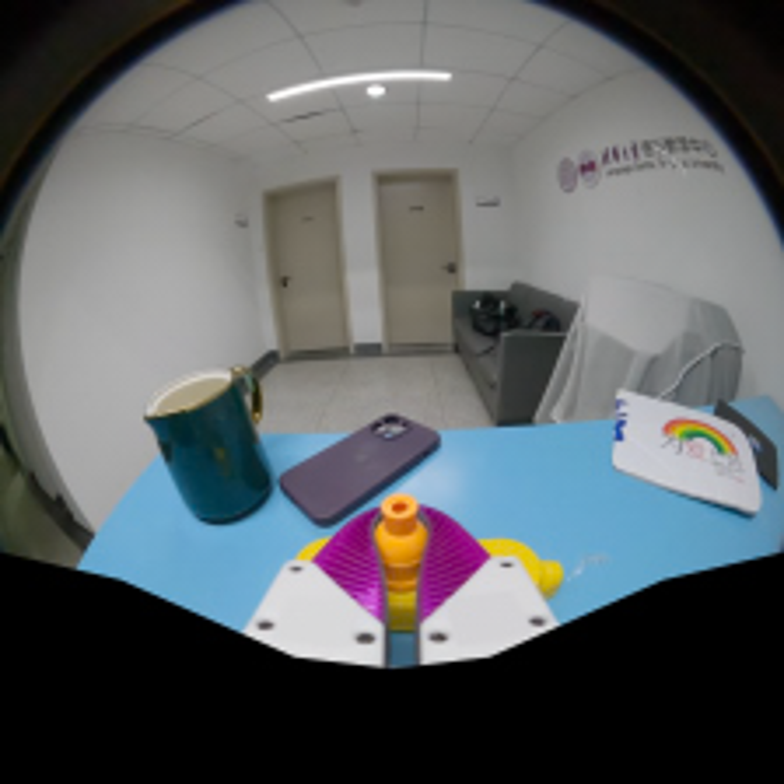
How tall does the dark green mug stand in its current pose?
approximately 0.115 metres
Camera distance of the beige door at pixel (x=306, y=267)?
approximately 3.217 metres
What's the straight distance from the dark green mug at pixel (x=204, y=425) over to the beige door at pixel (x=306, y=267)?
approximately 3.453 metres
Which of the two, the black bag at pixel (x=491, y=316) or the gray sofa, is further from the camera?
the black bag
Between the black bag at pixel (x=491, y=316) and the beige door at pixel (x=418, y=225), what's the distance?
approximately 1.421 metres
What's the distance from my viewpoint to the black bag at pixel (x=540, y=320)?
approximately 1.897 metres
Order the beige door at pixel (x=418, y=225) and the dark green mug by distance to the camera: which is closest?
the dark green mug
